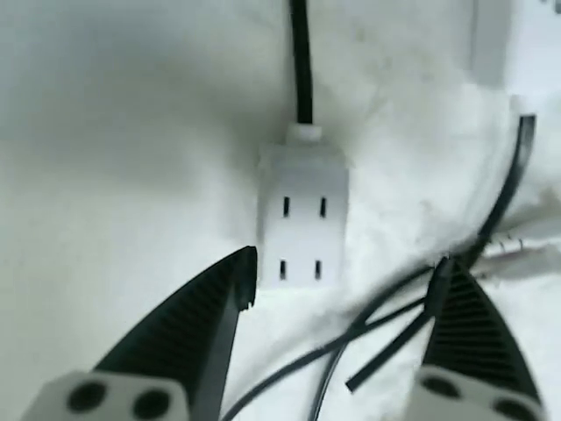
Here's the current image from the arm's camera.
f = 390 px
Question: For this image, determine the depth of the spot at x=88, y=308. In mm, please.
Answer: 150mm

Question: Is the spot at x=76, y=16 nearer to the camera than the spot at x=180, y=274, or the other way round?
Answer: the spot at x=76, y=16

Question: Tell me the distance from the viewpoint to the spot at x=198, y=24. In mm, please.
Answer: 123mm

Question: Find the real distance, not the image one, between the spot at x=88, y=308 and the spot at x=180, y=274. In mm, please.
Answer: 37mm

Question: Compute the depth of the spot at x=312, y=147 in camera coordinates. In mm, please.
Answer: 131mm

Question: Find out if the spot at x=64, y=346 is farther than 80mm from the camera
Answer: yes

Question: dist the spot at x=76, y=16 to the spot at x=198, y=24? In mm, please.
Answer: 35mm

